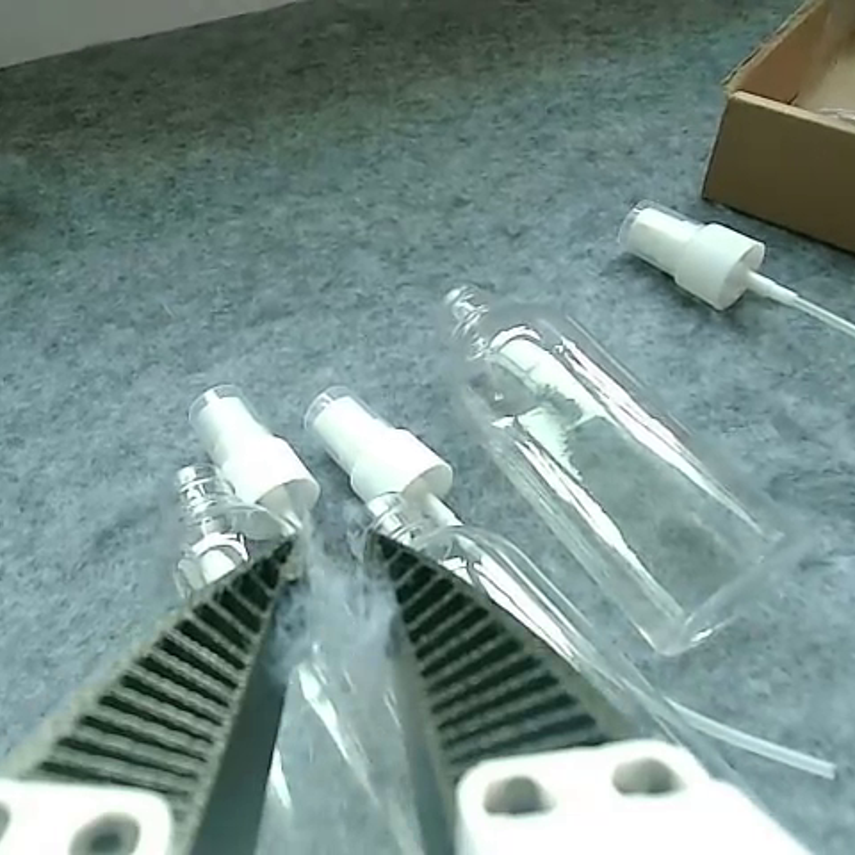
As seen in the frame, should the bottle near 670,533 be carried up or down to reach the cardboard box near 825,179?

up

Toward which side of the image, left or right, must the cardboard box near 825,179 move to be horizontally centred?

left

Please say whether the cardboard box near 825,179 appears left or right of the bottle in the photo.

right

